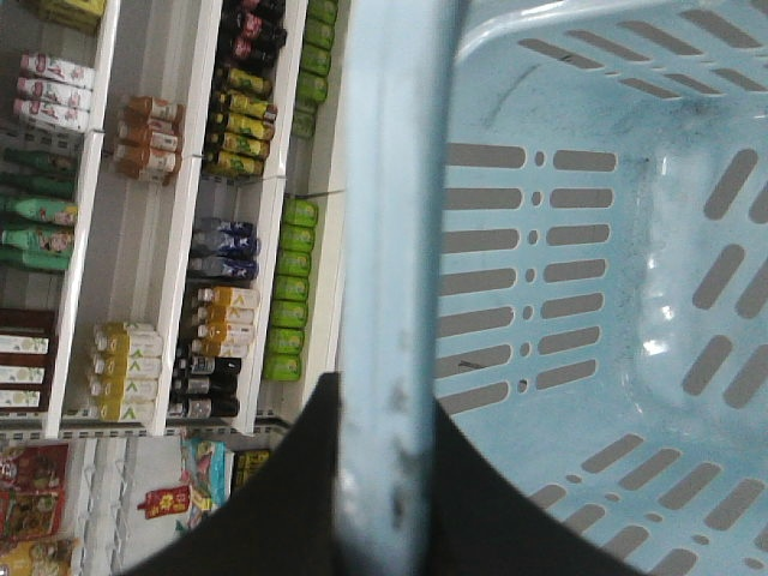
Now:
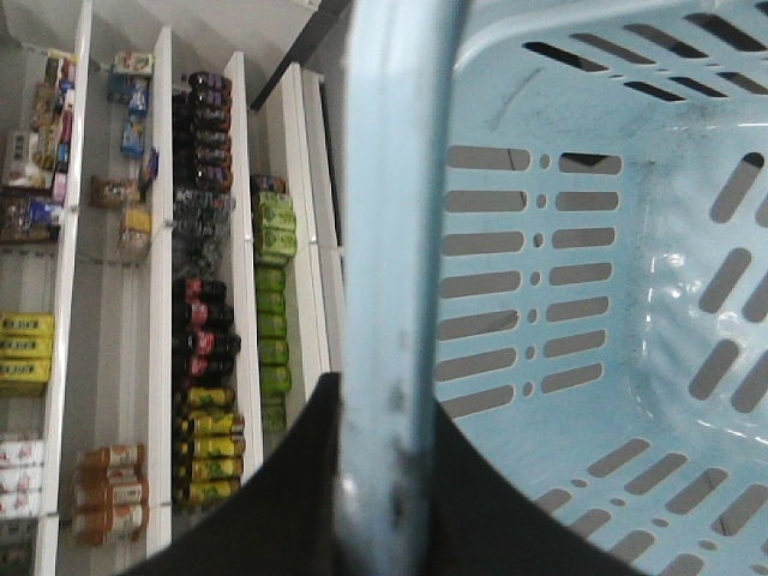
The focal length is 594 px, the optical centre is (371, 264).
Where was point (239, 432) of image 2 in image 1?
[273, 123]
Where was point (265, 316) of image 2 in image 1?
[318, 21]
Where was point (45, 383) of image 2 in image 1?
[96, 18]
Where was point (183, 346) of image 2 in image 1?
[232, 23]
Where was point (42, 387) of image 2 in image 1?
[93, 22]
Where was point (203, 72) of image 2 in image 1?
out of view
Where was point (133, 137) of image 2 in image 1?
out of view
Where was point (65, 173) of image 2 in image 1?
out of view
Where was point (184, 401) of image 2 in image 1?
[225, 80]
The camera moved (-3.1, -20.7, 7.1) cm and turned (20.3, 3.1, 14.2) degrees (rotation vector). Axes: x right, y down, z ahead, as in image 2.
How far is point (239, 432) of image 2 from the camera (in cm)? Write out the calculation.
In image 1: (273, 123)
Lens distortion: small
Without the rotation = (273, 123) rotated by (-20.3, -3.1, -14.2) degrees = (236, 366)
Disparity in y = 366 - 432 = -66 px
Pixels from centre = 366 - 264 = 102 px
Depth = (focal length × move down - pixels from centre × move ahead) / disparity = (594 × (-20.7) - 102 × 7.1) / (-66) = (-12295.8 - 724.2) / (-66) = -13020 / (-66) = 197.3 cm
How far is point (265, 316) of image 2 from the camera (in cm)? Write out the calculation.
In image 1: (318, 21)
Lens distortion: small
Without the rotation = (318, 21) rotated by (-20.3, -3.1, -14.2) degrees = (261, 263)
Disparity in y = 263 - 316 = -53 px
Pixels from centre = 263 - 264 = -1 px
Depth = (focal length × move down - pixels from centre × move ahead) / disparity = (594 × (-20.7) - (-1) × 7.1) / (-53) = (-12295.8 - (-7.1)) / (-53) = -12288.7 / (-53) = 231.9 cm
